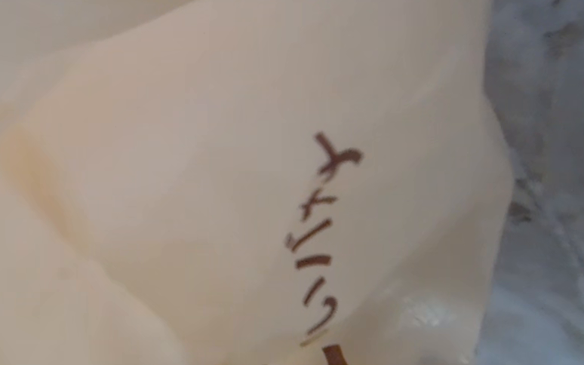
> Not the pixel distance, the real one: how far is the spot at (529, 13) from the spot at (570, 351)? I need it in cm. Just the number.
8.1
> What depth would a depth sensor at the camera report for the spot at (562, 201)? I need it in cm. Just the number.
15.7
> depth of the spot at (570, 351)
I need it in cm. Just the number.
15.8
